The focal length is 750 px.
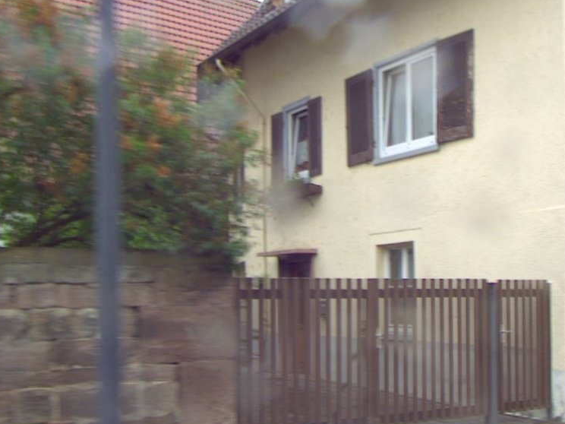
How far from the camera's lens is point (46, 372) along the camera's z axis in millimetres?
6224

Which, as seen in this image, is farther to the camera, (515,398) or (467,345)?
(467,345)

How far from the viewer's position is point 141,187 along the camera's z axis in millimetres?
7193

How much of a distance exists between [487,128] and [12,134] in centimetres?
647

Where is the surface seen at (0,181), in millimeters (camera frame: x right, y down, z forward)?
(-2747, -267, 7454)

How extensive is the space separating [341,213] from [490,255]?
3581 mm

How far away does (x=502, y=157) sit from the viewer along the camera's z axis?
10.4m

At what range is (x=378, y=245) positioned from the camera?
41.8ft

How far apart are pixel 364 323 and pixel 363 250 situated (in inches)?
187

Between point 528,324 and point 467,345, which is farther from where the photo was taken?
point 467,345

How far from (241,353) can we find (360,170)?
623 cm

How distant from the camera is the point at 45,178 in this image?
660 centimetres

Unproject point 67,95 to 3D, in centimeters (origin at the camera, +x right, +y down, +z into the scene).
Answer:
(-171, -88, 613)

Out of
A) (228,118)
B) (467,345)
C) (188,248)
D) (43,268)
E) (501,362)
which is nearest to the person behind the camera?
(43,268)

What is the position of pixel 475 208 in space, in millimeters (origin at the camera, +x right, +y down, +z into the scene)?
(2777, -40, 10743)

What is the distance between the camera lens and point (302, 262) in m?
14.8

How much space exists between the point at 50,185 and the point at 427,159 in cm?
689

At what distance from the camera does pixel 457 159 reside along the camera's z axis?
36.6 feet

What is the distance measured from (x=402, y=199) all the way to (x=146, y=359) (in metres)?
6.39

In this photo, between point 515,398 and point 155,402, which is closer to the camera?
point 155,402

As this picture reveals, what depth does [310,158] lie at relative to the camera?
1436cm

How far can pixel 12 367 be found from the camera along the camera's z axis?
20.2 feet

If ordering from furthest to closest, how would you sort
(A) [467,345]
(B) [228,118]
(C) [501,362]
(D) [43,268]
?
(A) [467,345] > (C) [501,362] > (B) [228,118] > (D) [43,268]
